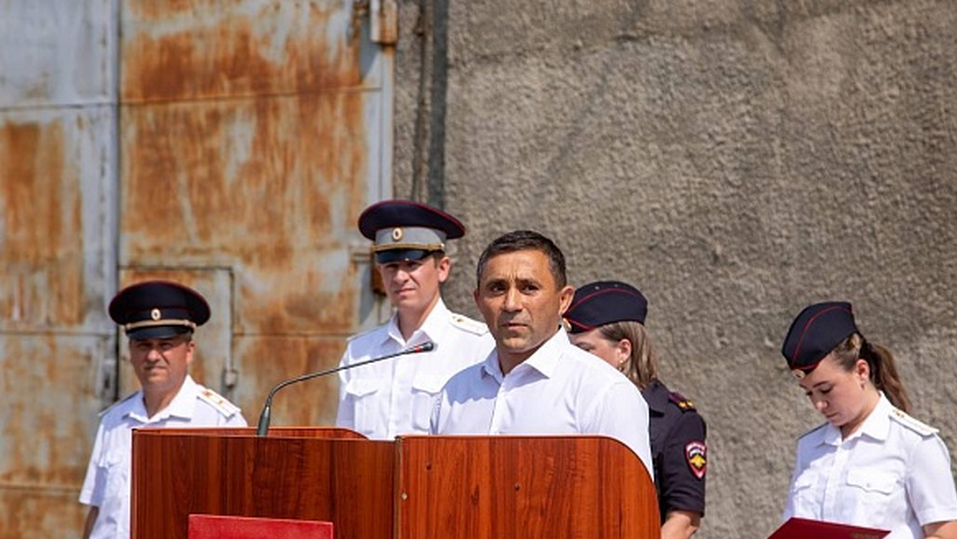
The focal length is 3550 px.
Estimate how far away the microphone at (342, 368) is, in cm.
716.2
